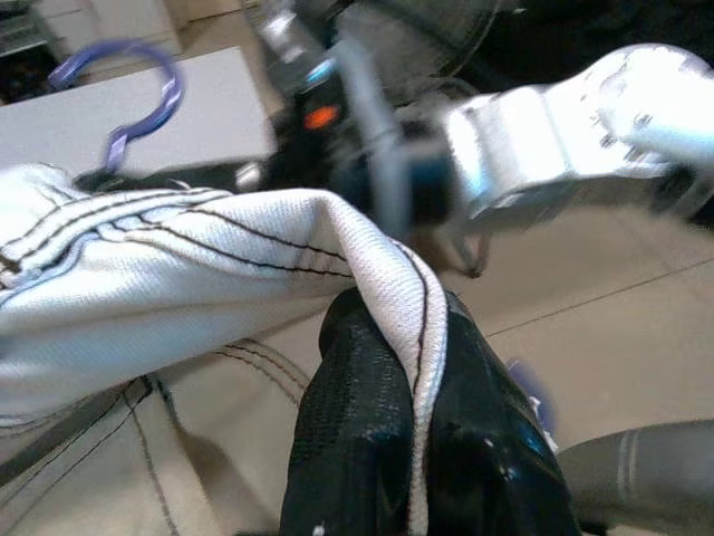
(1) which is deeper the spot at (658, 130) or the spot at (322, 279)
Solution: The spot at (658, 130).
(2) Guess how far the spot at (99, 258) is from the lens. Roughly is fine.
Solution: About 8cm.
(3) Which has more distance from the camera: the spot at (646, 49) or the spot at (156, 252)?
Solution: The spot at (646, 49).
(4) What's the depth of the spot at (347, 228) in this frame? Roughly is fine.
Solution: About 7cm.
(5) Camera-to-spot at (542, 190) range? Roughly is fine.
Solution: About 18cm.
(6) Checking: how far is the spot at (99, 258) from the spot at (658, 130)? Roughly is fine.
Solution: About 20cm.
(7) How far is the spot at (156, 252) located from the spot at (542, 190)? Roughly is fine.
Solution: About 15cm.
